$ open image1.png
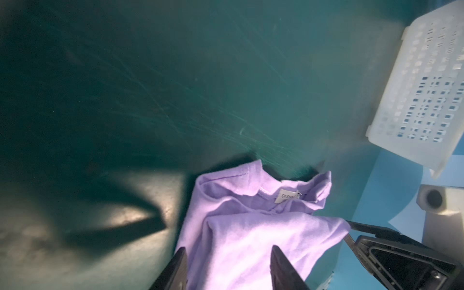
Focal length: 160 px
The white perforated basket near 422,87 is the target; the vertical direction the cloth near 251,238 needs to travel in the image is up.
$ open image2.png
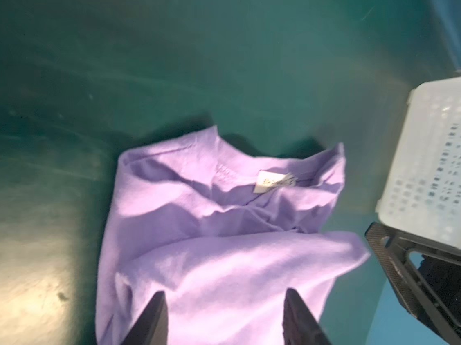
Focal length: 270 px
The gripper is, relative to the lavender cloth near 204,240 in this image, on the right.
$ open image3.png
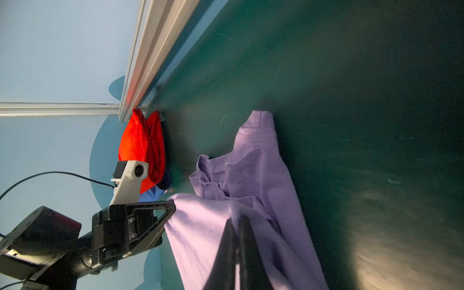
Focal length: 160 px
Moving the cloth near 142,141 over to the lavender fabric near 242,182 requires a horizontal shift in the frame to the right.
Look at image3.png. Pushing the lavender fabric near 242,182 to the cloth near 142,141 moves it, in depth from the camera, farther
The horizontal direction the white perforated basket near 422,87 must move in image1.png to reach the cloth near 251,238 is left.
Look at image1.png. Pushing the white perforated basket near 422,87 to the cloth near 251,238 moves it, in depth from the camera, closer
